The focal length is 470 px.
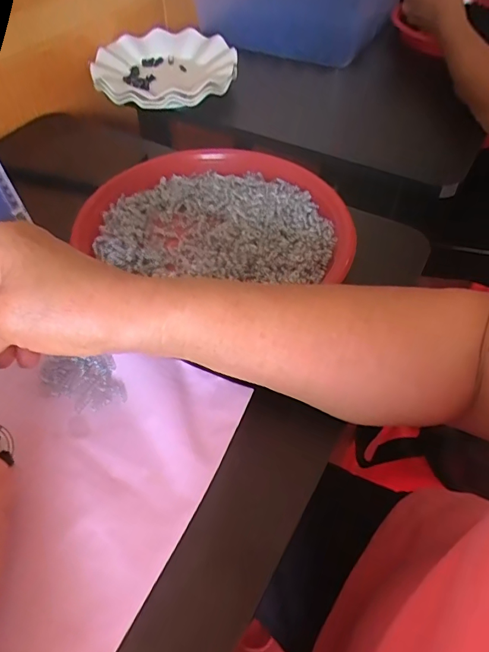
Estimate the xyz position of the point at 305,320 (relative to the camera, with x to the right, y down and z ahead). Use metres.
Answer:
(0.035, -0.003, 0.272)

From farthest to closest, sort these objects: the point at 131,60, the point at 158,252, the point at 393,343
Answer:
1. the point at 131,60
2. the point at 158,252
3. the point at 393,343

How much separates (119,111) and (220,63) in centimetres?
16.3

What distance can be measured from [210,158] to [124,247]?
145mm

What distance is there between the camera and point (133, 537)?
26.5 centimetres

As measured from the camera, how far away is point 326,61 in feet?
2.438

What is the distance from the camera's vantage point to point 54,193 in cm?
49.8

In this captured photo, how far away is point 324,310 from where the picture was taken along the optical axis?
0.279 meters

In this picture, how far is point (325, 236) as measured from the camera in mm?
413

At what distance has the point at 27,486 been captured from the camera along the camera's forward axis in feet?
0.926

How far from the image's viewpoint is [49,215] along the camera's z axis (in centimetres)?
51.4

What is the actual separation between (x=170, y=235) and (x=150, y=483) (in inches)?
9.09

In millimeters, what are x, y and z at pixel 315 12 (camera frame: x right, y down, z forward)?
(103, -455, 673)

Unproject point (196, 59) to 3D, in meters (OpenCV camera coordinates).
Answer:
(-0.065, -0.362, 0.629)

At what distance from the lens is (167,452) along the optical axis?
0.299 meters

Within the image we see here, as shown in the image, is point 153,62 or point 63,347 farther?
point 153,62

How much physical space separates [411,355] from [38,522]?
9.26 inches

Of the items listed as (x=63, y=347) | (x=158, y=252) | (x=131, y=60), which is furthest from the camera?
(x=131, y=60)

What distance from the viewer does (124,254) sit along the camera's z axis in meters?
0.399

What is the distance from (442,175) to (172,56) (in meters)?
0.482

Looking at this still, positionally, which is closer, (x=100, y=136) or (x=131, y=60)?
(x=100, y=136)

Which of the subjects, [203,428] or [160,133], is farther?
[160,133]

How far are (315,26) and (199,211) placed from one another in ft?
1.466
